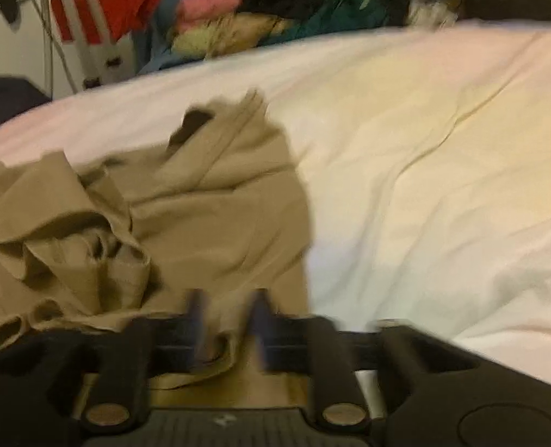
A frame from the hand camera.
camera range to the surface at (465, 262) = 0.239 m
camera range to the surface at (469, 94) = 0.383 m
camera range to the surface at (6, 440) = 0.043 m
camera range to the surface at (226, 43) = 1.041 m
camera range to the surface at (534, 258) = 0.229 m
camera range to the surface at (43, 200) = 0.225 m
